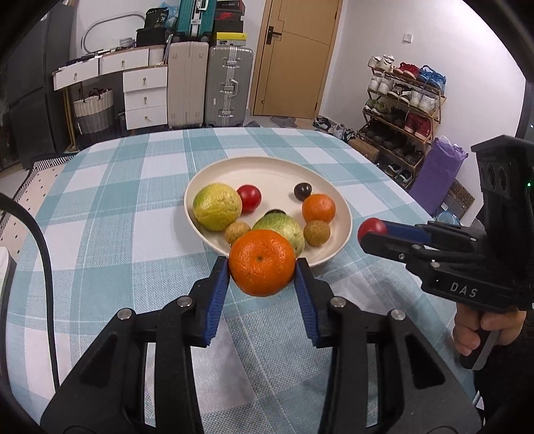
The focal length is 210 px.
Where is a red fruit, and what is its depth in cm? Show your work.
Pixel: (251, 196)
Opposite edges: (246, 185), (254, 210)
Apparent size = sqrt((254 - 246)^2 + (210 - 185)^2) = 26 px
Real size ≈ 3.5 cm
Distance from the camera = focal length * real size / apparent size = 210 * 3.5 / 26 = 28.3 cm
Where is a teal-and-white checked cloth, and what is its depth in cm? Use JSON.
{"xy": [123, 244], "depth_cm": 21.8}
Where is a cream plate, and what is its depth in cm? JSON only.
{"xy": [275, 177], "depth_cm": 36.2}
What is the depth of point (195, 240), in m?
0.25
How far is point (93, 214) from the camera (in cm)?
24.1
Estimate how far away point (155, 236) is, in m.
0.24
